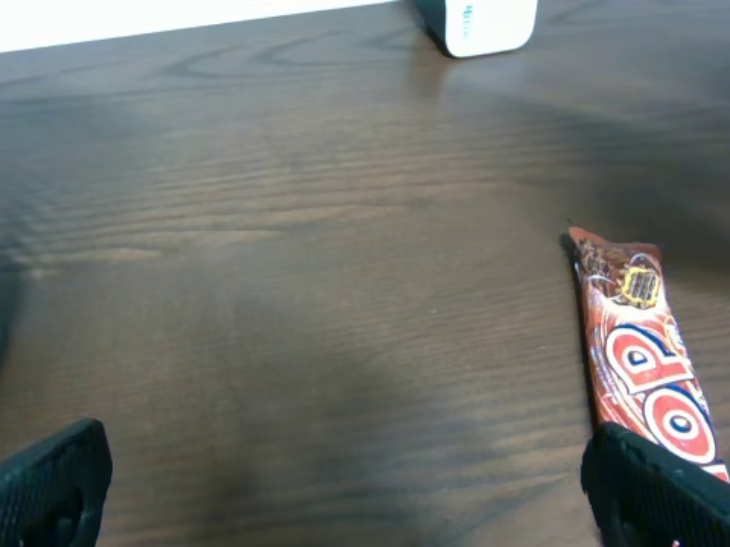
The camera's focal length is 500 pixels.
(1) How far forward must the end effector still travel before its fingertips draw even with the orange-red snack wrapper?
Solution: The approach depth from the fingertips to the orange-red snack wrapper is about 9.9 centimeters.
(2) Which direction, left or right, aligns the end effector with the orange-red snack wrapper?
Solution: Aligning the TCP with the orange-red snack wrapper requires a shift to the right.
